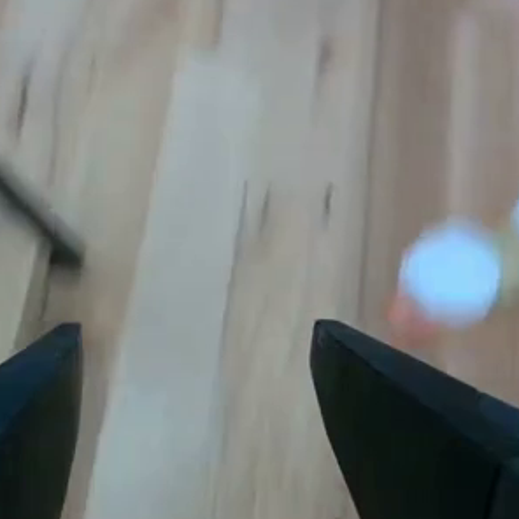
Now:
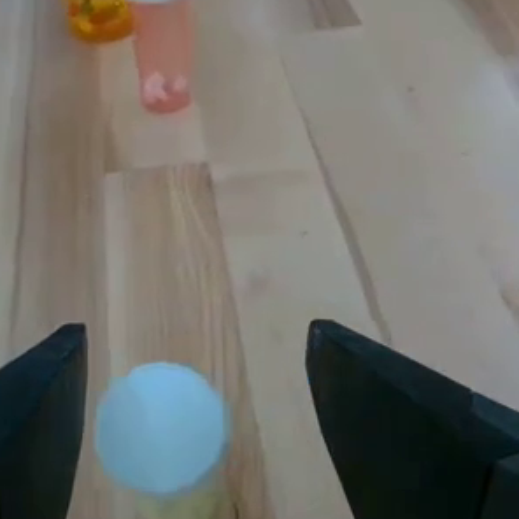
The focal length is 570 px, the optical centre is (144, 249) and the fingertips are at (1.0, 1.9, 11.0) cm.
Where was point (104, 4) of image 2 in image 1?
out of view
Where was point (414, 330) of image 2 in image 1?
out of view
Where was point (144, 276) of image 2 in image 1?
[488, 111]
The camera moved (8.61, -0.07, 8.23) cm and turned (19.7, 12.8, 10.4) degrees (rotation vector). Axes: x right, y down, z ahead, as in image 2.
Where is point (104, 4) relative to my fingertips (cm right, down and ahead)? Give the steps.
Match in image 1: out of view, so can't triangulate
Estimated depth ≈ 28.1 cm
Right of the camera = (x - centre x) · depth / focal length = (104 - 144) · 28.1 / 570 = -2.0 cm
Down from the camera = (y - centre y) · depth / focal length = (4 - 249) · 28.1 / 570 = -12.1 cm
Offset = (right, down, depth) - fingertips = (-2.0, -12.1, 28.1) - (1.0, 1.9, 11.0) = (-3.0, -14.0, 17.1) cm
Between the fingers? no
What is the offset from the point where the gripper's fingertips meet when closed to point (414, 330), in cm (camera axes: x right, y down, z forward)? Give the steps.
Match in image 1: out of view, so can't triangulate
Estimated depth ≈ 18.2 cm
Right of the camera = (x - centre x) · depth / focal length = (414 - 144) · 18.2 / 570 = 8.6 cm
Down from the camera = (y - centre y) · depth / focal length = (330 - 249) · 18.2 / 570 = 2.6 cm
Offset = (right, down, depth) - fingertips = (8.6, 2.6, 18.2) - (1.0, 1.9, 11.0) = (7.6, 0.7, 7.2) cm
Between the fingers? no
